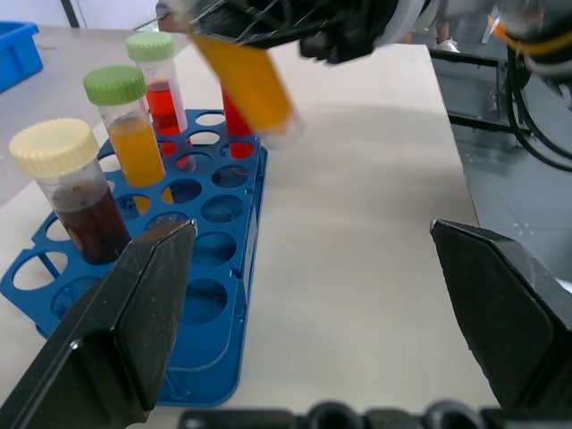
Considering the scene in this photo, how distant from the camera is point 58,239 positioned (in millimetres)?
234

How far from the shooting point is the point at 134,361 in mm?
63

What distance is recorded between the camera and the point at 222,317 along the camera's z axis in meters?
0.168

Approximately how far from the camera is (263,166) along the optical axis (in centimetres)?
32.3

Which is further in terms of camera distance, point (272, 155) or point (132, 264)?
point (272, 155)

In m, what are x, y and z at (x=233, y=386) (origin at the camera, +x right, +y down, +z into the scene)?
(-0.025, 0.089, 0.182)

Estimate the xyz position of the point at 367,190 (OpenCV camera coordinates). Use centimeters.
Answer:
(7.3, -2.0, 30.4)

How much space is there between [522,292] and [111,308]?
0.074 metres

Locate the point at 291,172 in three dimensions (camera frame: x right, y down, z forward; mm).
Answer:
(8, -38, 324)

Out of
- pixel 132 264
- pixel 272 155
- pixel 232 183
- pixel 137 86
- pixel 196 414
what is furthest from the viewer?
pixel 272 155

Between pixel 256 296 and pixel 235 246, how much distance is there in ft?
0.137

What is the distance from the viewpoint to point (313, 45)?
0.180 metres

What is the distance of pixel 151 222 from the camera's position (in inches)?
8.65

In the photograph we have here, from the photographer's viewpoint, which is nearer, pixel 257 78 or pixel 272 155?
pixel 257 78

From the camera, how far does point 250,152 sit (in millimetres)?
291

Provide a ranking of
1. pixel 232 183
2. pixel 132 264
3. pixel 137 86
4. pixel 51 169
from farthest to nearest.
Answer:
pixel 232 183 → pixel 137 86 → pixel 51 169 → pixel 132 264

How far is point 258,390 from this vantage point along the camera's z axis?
18.4cm

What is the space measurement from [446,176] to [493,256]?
26.8 cm

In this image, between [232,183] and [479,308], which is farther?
[232,183]

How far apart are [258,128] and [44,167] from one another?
0.102 metres

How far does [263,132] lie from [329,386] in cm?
14.1

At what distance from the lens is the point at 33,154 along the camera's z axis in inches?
5.75
